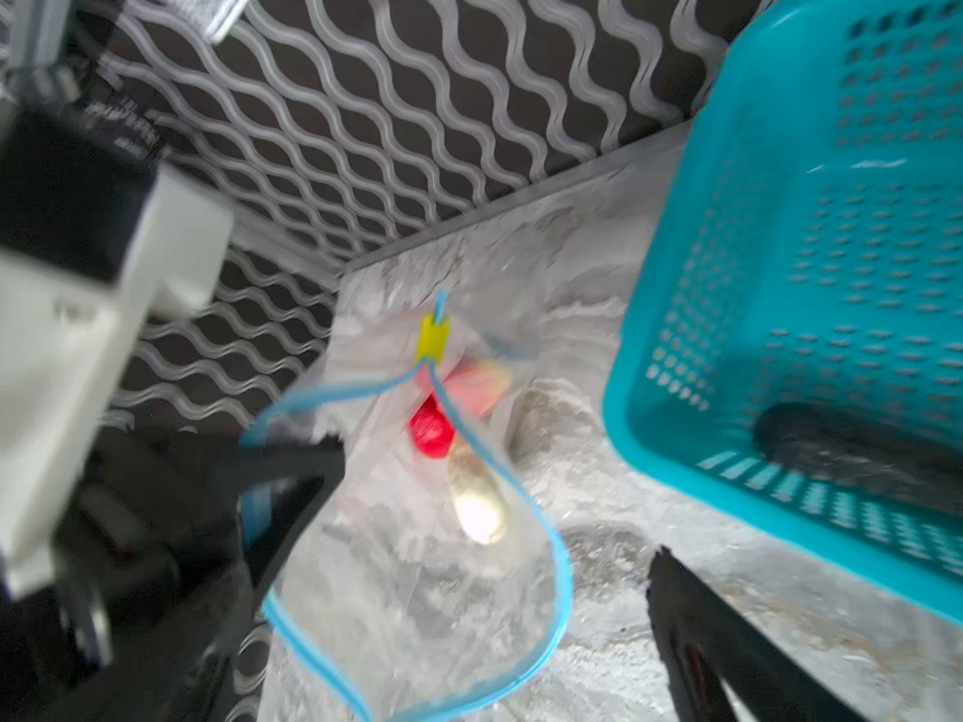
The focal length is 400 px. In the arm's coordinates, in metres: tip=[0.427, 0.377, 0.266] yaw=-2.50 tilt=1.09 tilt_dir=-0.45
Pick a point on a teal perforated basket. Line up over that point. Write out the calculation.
Teal perforated basket: at (846, 274)
Going straight down, the gripper lands at: (694, 561)
Offset right in the image ≈ 0.124 m
Offset up in the image ≈ 0.154 m
Image right, in the arm's axes = (cos(yaw), sin(yaw)) = (cos(-2.50), sin(-2.50)) = (-0.801, -0.598)
Image up, in the arm's axes = (-sin(yaw), cos(yaw)) = (0.598, -0.801)
Move = offset right × image right + offset up × image up = 0.124 × (-0.801, -0.598) + 0.154 × (0.598, -0.801) = (-0.007, -0.198) m
Goal = tip + move = (0.427, 0.377) + (-0.007, -0.198) = (0.420, 0.179) m
Length of the move = √((-0.007)² + (-0.198)²) = 0.198 m
Lined up before the move (within 0.02 m)? 0.198 ≥ 0.02, so no
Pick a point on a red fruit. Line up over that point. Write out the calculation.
Red fruit: at (433, 432)
Going straight down, the gripper lands at: (694, 561)
Offset right in the image ≈ -0.190 m
Offset up in the image ≈ 0.103 m
Image right, in the arm's axes = (cos(yaw), sin(yaw)) = (cos(-2.50), sin(-2.50)) = (-0.801, -0.598)
Image up, in the arm's axes = (-sin(yaw), cos(yaw)) = (0.598, -0.801)
Move = offset right × image right + offset up × image up = -0.190 × (-0.801, -0.598) + 0.103 × (0.598, -0.801) = (0.214, 0.031) m
Goal = tip + move = (0.427, 0.377) + (0.214, 0.031) = (0.641, 0.408) m
Length of the move = √(0.214² + 0.031²) = 0.216 m
Lined up before the move (within 0.02 m)? 0.216 ≥ 0.02, so no
